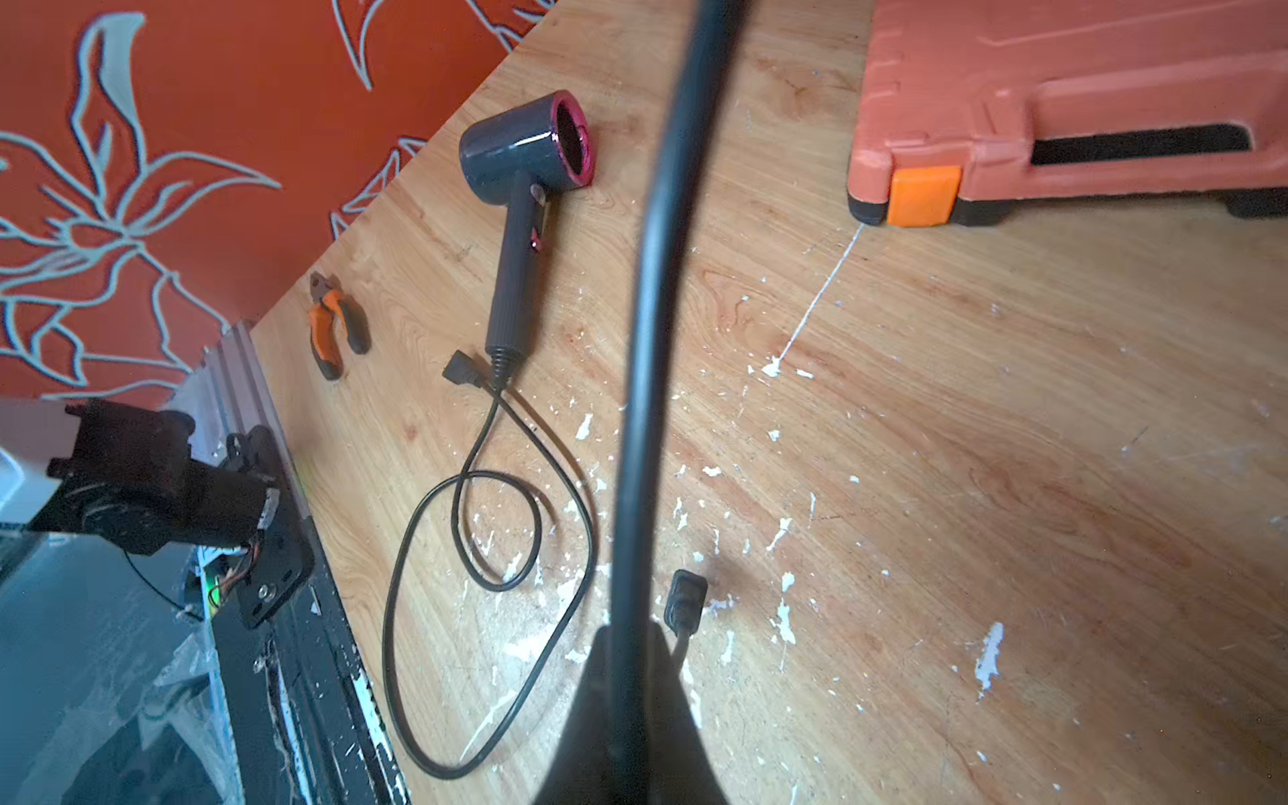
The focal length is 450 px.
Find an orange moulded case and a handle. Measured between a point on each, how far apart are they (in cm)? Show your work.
Orange moulded case: at (1022, 98), depth: about 24.8 cm
Handle: at (525, 222), depth: about 39.9 cm
Difference across the image: about 30.9 cm
Depth difference = 39.9 - 24.8 = 15.1 cm
Straight-line distance = sqrt(difference across the image^2 + depth difference^2) = sqrt(30.9^2 + 15.1^2) = 34.4 cm
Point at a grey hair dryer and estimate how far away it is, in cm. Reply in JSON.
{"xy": [525, 152], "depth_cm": 40.2}
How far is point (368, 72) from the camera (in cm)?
56.8
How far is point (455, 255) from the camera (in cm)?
48.6
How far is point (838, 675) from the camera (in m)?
0.23
